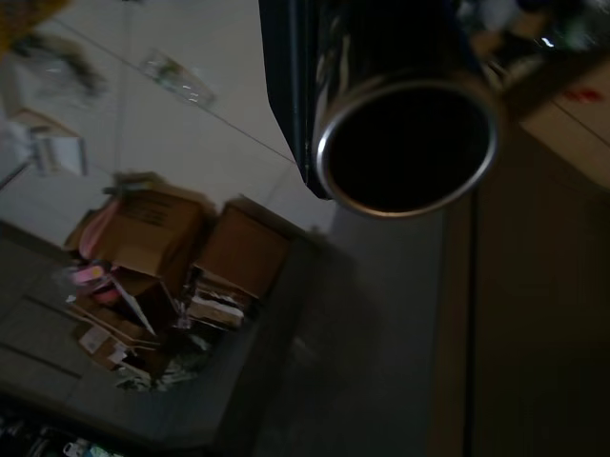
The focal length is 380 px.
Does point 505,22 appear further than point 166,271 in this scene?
No

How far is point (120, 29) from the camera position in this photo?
95.2 cm

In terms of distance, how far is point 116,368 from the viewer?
138.6 centimetres

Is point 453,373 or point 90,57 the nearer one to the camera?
point 453,373

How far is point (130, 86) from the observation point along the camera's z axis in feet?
3.54

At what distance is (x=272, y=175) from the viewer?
119.2 cm

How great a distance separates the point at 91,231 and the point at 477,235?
1181 mm

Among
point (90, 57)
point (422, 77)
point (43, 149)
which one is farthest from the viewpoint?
point (43, 149)

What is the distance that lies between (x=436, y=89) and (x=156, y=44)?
3.511 feet

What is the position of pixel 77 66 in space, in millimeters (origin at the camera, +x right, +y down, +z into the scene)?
(-634, -482, 1050)

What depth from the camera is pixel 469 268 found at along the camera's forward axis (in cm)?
52.6

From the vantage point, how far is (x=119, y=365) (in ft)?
4.55

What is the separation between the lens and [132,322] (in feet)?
4.34

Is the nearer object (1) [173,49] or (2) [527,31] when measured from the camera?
(2) [527,31]

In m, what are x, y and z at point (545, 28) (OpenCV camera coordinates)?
(0.386, -0.335, 0.596)

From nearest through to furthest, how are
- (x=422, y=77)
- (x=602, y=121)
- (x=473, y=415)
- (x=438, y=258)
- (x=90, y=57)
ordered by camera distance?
1. (x=422, y=77)
2. (x=473, y=415)
3. (x=438, y=258)
4. (x=602, y=121)
5. (x=90, y=57)

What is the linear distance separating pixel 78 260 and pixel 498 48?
4.366 ft

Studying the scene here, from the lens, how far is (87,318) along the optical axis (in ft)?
4.30

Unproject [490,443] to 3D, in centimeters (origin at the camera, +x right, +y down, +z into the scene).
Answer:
(20.3, 22.4, 40.7)

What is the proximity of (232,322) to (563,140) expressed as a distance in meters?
1.04

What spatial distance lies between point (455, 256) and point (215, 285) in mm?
855

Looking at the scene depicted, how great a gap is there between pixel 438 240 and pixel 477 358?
172 mm

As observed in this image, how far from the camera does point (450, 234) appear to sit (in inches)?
21.40
